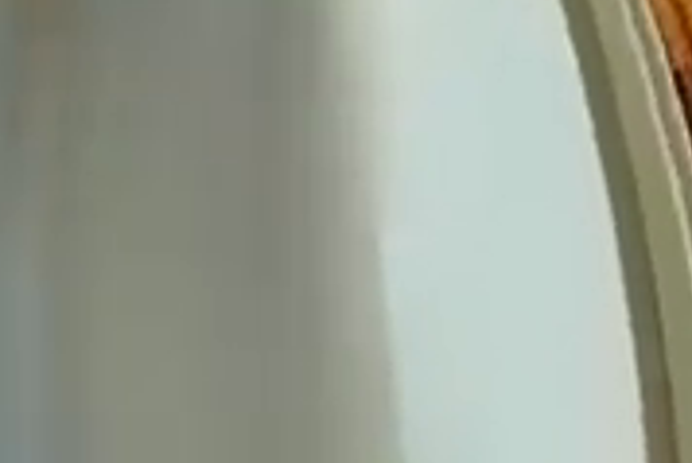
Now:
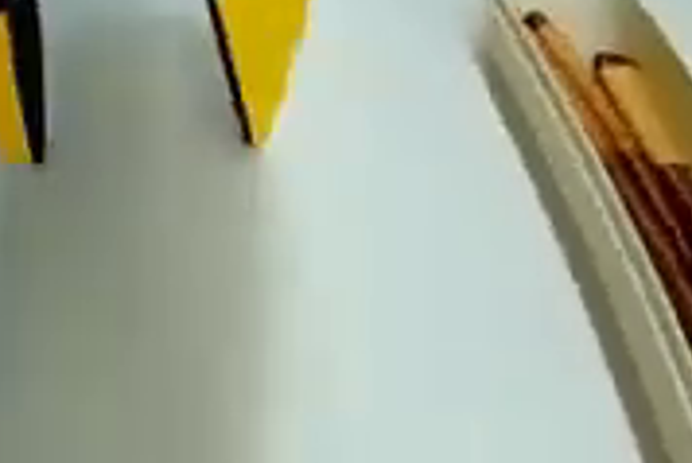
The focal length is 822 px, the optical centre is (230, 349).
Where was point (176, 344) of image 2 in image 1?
[86, 296]
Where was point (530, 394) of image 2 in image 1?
[531, 406]
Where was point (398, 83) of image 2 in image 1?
out of view
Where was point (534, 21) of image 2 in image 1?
out of view
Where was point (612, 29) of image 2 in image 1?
out of view
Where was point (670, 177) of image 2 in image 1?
out of view
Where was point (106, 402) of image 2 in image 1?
out of view
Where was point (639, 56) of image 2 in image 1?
out of view
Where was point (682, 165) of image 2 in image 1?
out of view
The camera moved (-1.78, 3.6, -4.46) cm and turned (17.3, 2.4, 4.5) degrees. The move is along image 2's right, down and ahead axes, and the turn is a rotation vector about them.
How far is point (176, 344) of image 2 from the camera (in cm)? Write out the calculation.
In image 1: (86, 296)
Lens distortion: small
Corrected for the turn = (86, 296) rotated by (-17.3, -2.4, -4.5) degrees = (51, 562)
Shift in y = 562 - 344 = 218 px
Pixels from centre = 562 - 349 = 213 px
Depth = (focal length * move down - pixels from centre * move ahead) / shift = (822 * 3.6 - 213 * (-4.46)) / 218 = (2959.2 - (-949.98)) / 218 = 3909.18 / 218 = 17.9 cm
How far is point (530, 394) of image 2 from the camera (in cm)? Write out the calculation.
In image 1: (531, 406)
Lens distortion: too large to triangulate
Depth ~ 17.3 cm
